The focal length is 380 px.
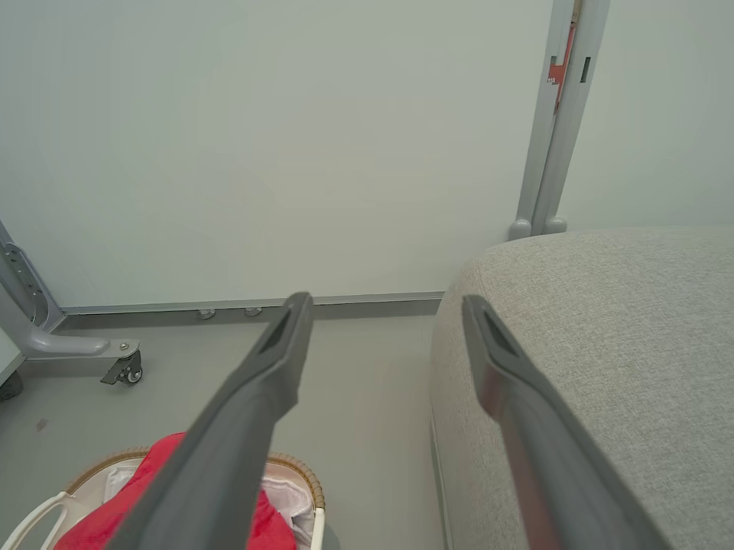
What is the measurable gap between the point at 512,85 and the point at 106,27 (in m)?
0.603

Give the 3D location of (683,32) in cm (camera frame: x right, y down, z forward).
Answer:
(46.8, -36.0, 52.0)

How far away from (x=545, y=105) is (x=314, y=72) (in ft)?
1.205

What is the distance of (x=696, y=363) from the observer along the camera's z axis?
24.3 centimetres

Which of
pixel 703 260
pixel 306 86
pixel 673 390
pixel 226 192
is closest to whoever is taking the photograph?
pixel 673 390

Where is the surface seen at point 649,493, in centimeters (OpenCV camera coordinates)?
(15.1, 11.7, 19.2)

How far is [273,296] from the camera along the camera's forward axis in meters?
0.795

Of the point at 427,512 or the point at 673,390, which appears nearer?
the point at 673,390

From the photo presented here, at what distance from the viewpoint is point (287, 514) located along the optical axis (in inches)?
16.27

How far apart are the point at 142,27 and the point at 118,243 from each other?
385 millimetres

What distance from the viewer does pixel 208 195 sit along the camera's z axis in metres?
0.668

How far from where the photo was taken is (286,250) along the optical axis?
0.731 meters

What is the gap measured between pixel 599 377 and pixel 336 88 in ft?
1.715

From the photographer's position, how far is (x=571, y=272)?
34.8cm

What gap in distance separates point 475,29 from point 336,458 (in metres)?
0.672

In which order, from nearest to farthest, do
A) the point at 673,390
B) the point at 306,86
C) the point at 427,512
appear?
the point at 673,390, the point at 427,512, the point at 306,86

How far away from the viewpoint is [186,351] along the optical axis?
0.792 metres

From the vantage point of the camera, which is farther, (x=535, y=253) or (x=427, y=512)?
(x=427, y=512)

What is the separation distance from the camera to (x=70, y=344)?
0.692 meters

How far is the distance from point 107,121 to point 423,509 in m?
0.757

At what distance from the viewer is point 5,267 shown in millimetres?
708

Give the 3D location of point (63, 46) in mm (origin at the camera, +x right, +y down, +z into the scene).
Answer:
(-445, -335, 532)
